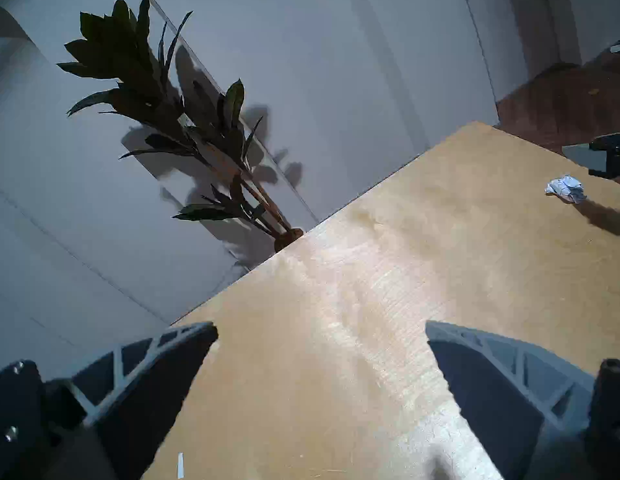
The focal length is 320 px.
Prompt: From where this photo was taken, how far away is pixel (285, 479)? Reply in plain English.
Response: In this image, the depth of pixel (285, 479) is roughly 0.39 m.

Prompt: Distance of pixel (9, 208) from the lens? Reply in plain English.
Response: From where the picture was taken, pixel (9, 208) is about 1.48 m away.

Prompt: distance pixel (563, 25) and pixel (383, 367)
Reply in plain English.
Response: Measured in 3D, the distance from pixel (563, 25) to pixel (383, 367) is 2.49 m.

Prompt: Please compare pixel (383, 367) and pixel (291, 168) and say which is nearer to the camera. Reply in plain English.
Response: Measured from the camera, the closer of pixel (383, 367) and pixel (291, 168) is pixel (383, 367).

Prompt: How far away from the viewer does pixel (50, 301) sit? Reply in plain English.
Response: By my estimate, pixel (50, 301) is 1.68 m from the camera.

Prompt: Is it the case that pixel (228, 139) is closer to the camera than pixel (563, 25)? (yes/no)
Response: yes

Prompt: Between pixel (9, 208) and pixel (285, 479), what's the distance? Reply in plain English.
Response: The vector from pixel (9, 208) to pixel (285, 479) has a length of 1.99 m.

